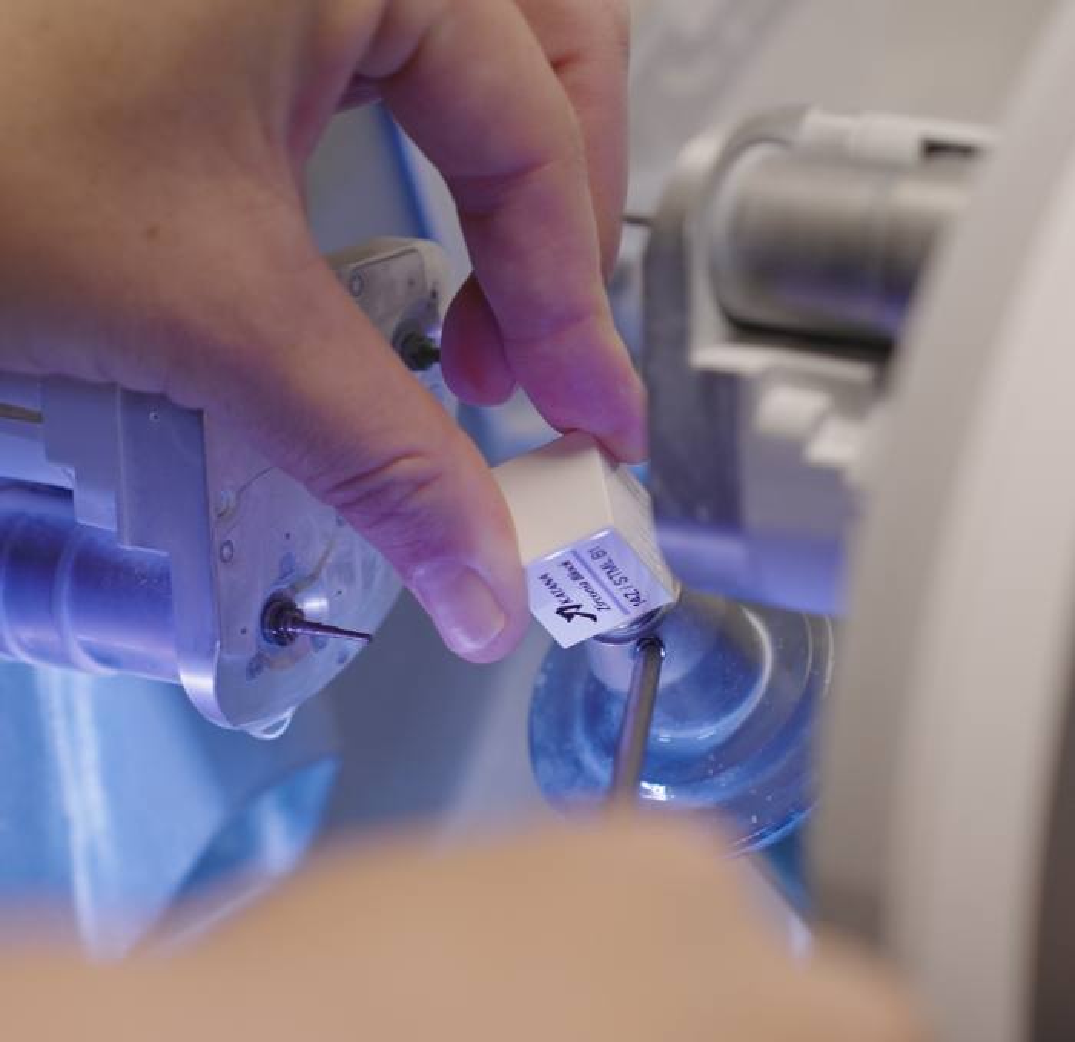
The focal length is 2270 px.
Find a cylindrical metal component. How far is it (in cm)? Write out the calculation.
Position in the image: (830, 240)
Endpoints: (713, 264), (962, 209)
Span in pixels = √((962 - 713)² + (264 - 209)²) = 255 px
Physical span ≈ 4.6 cm
Distance = focal length × physical span / span in pixels = 2270 × 4.6 / 255 = 40.9 cm
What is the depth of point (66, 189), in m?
0.499
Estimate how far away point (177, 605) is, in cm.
52.5
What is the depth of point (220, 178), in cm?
50.1
